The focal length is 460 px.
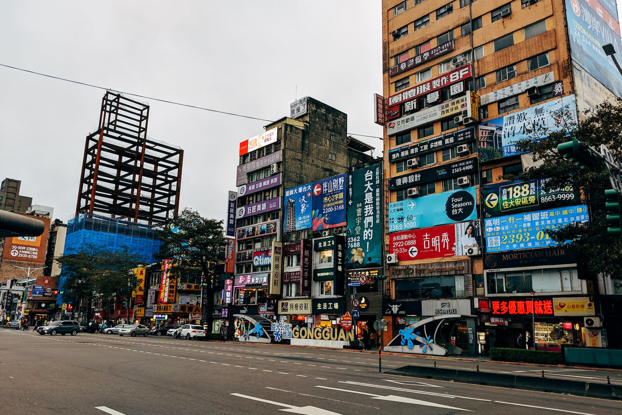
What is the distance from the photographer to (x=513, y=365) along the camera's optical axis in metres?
26.9

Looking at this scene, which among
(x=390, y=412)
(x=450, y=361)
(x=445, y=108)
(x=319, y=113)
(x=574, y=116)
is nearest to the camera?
(x=390, y=412)

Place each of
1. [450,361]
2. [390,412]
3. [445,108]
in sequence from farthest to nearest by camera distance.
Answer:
[445,108]
[450,361]
[390,412]

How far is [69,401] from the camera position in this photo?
10.9m

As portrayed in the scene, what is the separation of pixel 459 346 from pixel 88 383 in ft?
110

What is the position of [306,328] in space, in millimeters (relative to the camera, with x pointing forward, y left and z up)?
(53031, 472, -13739)

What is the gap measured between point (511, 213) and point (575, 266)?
21.5 feet

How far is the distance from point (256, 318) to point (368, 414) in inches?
1925

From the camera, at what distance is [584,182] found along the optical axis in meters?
27.4

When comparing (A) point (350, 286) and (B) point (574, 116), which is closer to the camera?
(B) point (574, 116)

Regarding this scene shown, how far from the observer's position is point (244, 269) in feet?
215

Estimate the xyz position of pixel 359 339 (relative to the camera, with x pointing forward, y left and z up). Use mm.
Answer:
(44500, -4608, -12669)

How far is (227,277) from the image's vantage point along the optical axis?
2662 inches

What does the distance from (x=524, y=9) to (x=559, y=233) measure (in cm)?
2399

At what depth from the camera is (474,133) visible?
43031 millimetres

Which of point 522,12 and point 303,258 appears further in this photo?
point 303,258

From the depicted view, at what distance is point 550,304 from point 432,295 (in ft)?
34.7

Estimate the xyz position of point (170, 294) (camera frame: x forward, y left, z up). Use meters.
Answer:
(78.31, 23.72, -14.60)

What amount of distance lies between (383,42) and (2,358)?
162ft

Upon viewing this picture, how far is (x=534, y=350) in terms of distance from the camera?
28406 mm

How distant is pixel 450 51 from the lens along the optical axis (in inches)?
1875

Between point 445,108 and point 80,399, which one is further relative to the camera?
point 445,108

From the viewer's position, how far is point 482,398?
12.9 m
